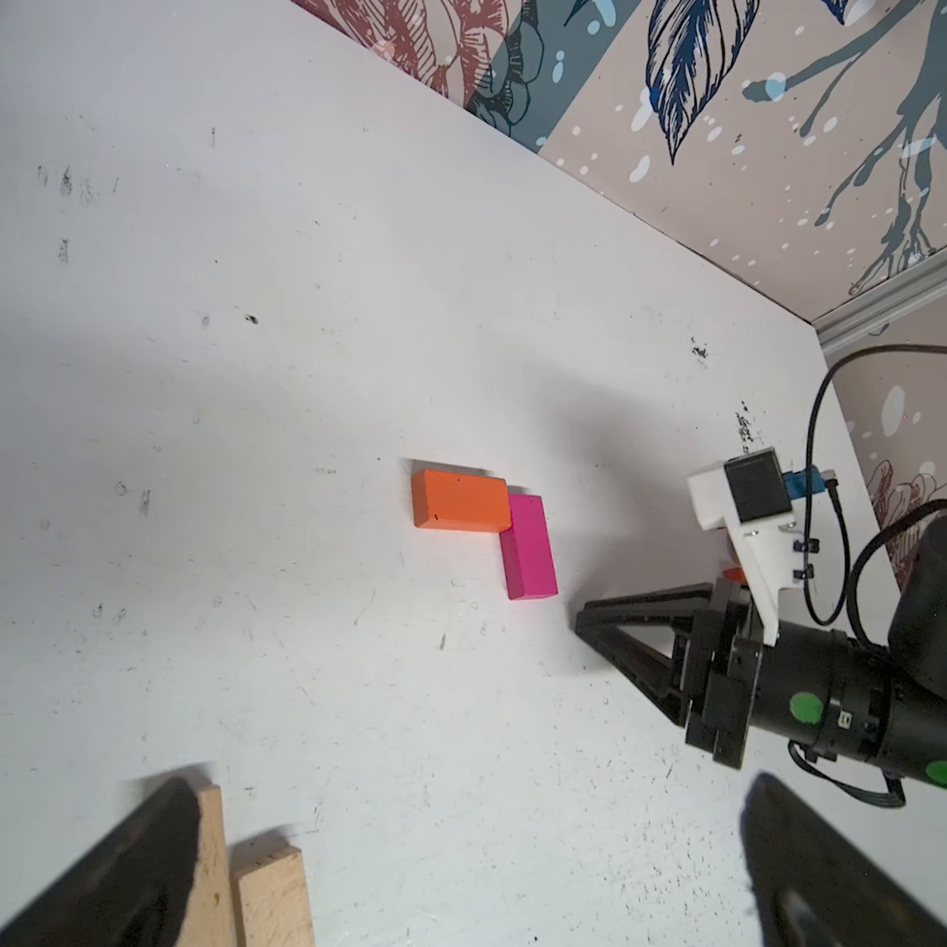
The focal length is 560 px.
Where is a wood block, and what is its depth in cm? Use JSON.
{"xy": [275, 902], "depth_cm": 21.2}
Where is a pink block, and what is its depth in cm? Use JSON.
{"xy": [528, 551], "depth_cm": 33.8}
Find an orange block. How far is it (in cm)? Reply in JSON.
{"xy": [456, 500], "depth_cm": 31.8}
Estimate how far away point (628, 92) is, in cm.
52.3
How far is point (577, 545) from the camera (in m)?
0.39
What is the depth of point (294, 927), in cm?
21.3
